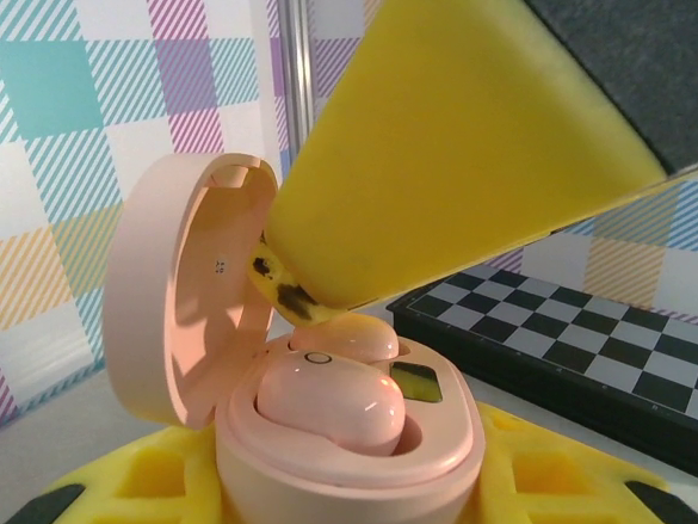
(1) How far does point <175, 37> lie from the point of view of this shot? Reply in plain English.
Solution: Point <175, 37> sits 22.7 inches from the camera.
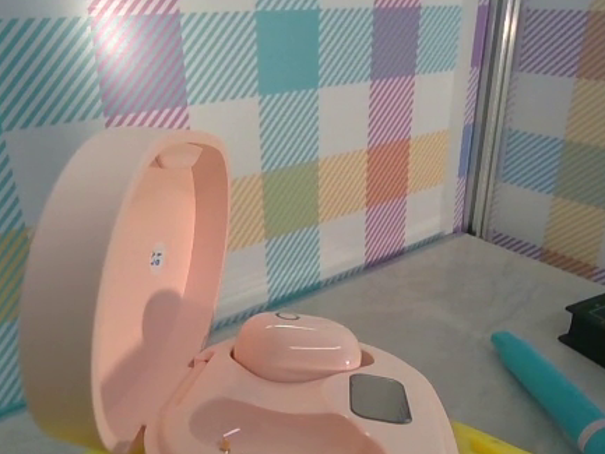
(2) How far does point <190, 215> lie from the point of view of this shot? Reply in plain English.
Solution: Point <190, 215> sits 3.9 inches from the camera.
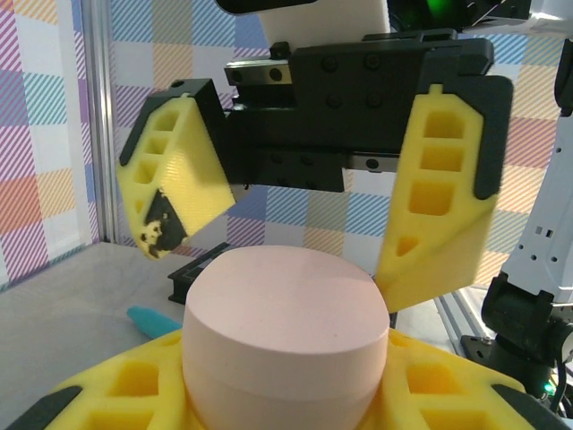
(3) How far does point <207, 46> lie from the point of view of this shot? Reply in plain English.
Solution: Point <207, 46> sits 27.7 inches from the camera.
